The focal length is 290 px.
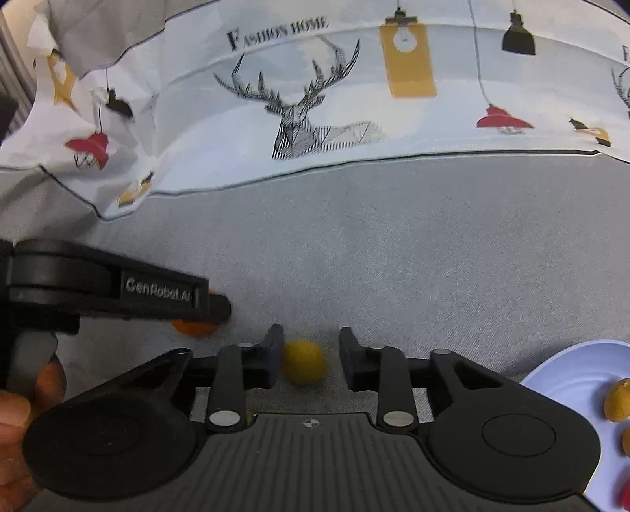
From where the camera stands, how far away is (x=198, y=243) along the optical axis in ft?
0.824

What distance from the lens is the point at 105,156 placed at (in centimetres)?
30.2

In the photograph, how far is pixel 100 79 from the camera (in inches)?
11.47

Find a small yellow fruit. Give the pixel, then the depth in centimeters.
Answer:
(304, 362), 13.7 centimeters

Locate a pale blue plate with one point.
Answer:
(563, 378)

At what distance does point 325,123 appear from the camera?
0.321 m

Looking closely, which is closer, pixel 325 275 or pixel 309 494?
pixel 309 494

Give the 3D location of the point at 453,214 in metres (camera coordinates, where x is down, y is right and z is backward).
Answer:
(-0.038, 0.111, -0.210)

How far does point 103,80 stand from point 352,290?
1.493ft

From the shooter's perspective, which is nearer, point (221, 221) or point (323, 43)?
point (221, 221)

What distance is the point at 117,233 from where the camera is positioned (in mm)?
291

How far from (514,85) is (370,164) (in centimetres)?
26.8

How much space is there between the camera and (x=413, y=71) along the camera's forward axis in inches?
11.88

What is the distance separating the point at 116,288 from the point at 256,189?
8.43 inches

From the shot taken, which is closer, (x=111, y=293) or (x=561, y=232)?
(x=111, y=293)

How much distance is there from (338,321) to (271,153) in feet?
0.696

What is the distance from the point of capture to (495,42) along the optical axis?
0.806 ft

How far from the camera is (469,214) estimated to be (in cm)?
20.7

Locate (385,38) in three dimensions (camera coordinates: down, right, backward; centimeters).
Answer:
(-27.8, 9.2, -28.0)
